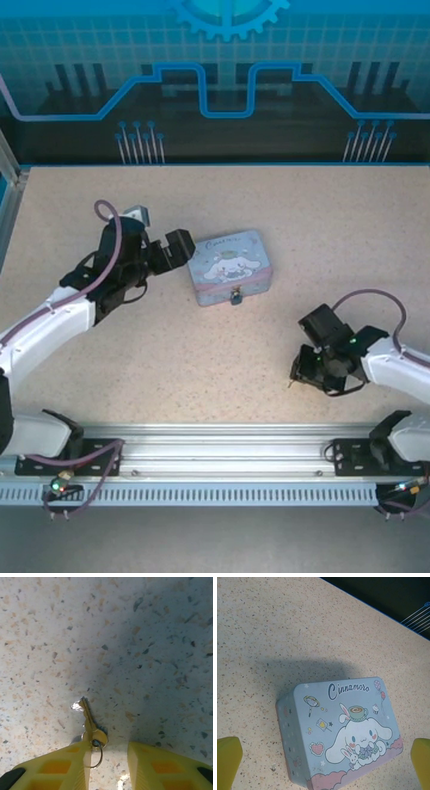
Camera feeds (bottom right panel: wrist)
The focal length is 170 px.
Camera distance of the blue tin at (x=341, y=732), in centimetres? Return JSON.
Answer: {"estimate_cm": 22.1}
closest to cam between the spot at (x=260, y=763) and the spot at (x=264, y=652)? Return JSON.
Answer: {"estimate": "spot at (x=260, y=763)"}
Is the spot at (x=379, y=643) less than 100 centimeters from the camera? Return JSON.
Answer: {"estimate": true}
Report the point-to-point distance between the spot at (x=379, y=643) and the blue tin at (x=341, y=732). Use centimetres. Return JSON.
Answer: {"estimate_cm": 33.2}
Can you measure the spot at (x=247, y=626) to the spot at (x=323, y=729), in centimetres? Return JSON.
Answer: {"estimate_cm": 20.6}
